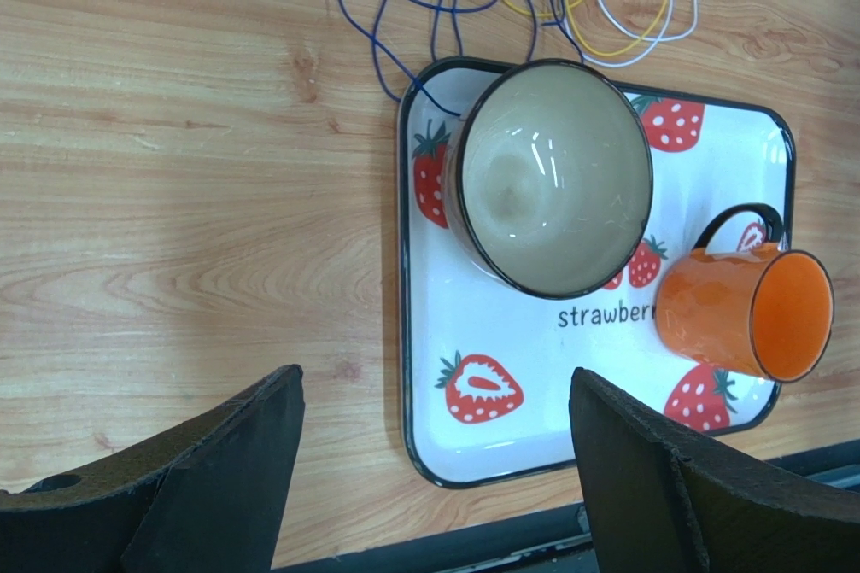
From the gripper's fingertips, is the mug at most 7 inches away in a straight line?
No
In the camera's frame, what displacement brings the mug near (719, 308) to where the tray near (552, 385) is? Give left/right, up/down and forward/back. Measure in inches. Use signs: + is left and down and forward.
[+4.3, +2.1, +0.7]
